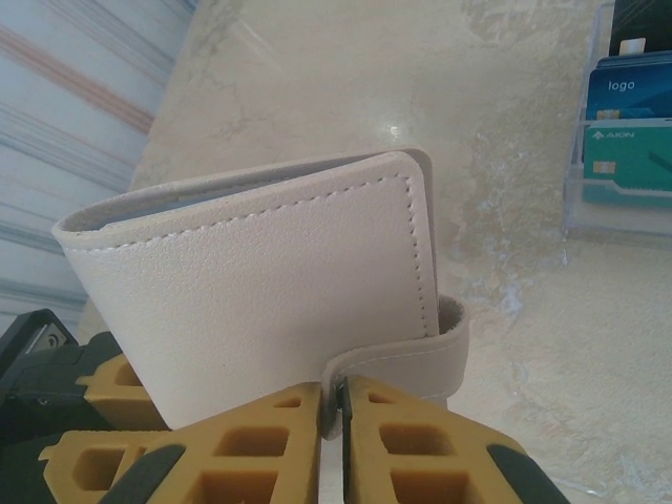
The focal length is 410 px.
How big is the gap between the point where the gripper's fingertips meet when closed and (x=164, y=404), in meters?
0.044

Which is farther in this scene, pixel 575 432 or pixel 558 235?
pixel 558 235

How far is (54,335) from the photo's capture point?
154 mm

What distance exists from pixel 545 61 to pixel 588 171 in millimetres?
115

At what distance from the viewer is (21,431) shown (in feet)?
0.373

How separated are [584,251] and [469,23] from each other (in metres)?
0.222

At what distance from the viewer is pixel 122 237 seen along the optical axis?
0.240 feet

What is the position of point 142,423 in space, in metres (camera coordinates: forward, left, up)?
(0.117, 0.055, -0.050)

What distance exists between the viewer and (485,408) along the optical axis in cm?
26.2

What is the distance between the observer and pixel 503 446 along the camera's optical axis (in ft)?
0.208

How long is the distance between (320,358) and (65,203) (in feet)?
2.083

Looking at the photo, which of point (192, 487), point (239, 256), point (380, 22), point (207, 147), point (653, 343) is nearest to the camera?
point (192, 487)

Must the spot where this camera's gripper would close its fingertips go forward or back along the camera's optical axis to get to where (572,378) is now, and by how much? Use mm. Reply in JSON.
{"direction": "forward", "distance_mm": 148}

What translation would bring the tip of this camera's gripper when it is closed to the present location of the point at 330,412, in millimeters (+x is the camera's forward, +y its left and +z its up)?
(0, 1, -3)

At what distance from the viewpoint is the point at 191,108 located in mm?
565

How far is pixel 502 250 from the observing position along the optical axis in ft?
0.934

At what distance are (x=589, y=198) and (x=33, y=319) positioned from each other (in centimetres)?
29.3

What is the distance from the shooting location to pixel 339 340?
90 mm

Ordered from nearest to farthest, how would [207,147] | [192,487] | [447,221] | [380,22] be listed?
[192,487] → [447,221] → [380,22] → [207,147]

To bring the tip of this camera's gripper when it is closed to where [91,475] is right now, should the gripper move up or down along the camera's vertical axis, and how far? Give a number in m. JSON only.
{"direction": "down", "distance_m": 0.022}

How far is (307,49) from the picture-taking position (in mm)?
464

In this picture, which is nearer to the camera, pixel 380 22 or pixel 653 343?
pixel 653 343

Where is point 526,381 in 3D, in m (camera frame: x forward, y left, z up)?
(0.254, -0.119, -0.082)

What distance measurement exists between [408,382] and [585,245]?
21.7cm

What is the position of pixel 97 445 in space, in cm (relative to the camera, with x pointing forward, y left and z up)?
(10.4, 6.0, -5.0)

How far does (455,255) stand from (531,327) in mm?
71

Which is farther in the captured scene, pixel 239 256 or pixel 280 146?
pixel 280 146
